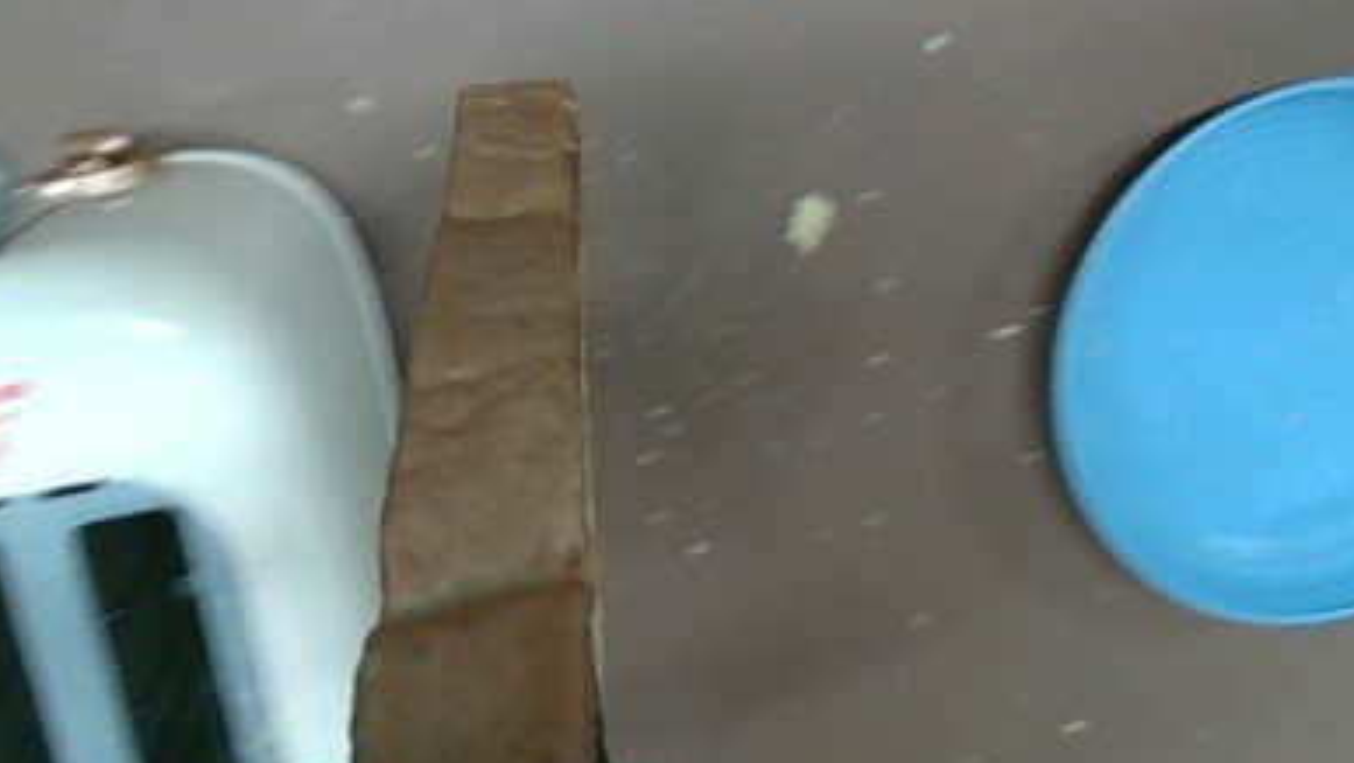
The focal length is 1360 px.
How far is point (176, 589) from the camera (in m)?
0.315
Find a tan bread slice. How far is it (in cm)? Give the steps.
Location: (477, 694)
Edges: (383, 553), (593, 553)
Size in pixels = 593 - 383 = 210 px
Actual size ~ 1.9 cm
Distance = focal length * actual size / size in pixels = 1360 * 1.9 / 210 = 12.3 cm
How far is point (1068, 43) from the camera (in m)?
0.469
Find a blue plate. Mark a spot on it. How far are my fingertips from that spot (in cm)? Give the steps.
Where the fingertips would meet: pixel (507, 716), depth ~ 16.4 cm
Blue plate: pixel (1324, 344), depth ~ 49.2 cm
Forward = object depth - fingertip depth = 49.2 - 16.4 = 32.8 cm
Right of the fingertips ~ 27.7 cm
Down from the fingertips ~ -1.1 cm
Total distance = sqrt(forward**2 + right**2 + down**2) = sqrt(32.8**2 + 27.7**2 + (-1.1)**2) = 42.9 cm
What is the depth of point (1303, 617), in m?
0.488
